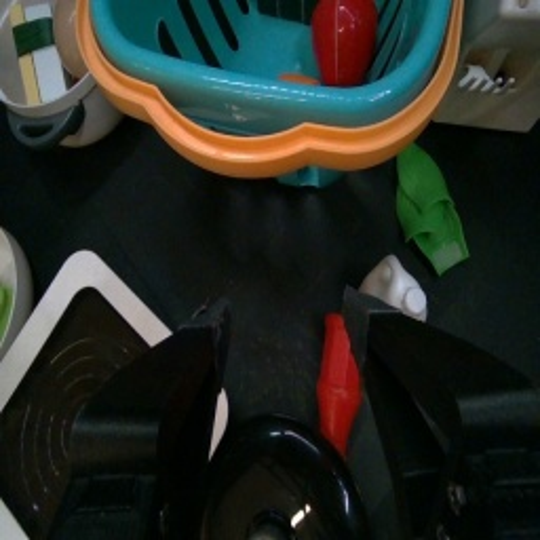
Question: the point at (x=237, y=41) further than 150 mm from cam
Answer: yes

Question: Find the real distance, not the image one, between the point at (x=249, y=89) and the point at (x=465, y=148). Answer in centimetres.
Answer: Looks like 22.5 cm.

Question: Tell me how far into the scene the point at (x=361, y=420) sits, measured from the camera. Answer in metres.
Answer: Roughly 0.247 m from the viewpoint.

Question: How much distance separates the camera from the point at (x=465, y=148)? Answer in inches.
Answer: Close to 11.4 in.

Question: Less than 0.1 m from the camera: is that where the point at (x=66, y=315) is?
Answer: no

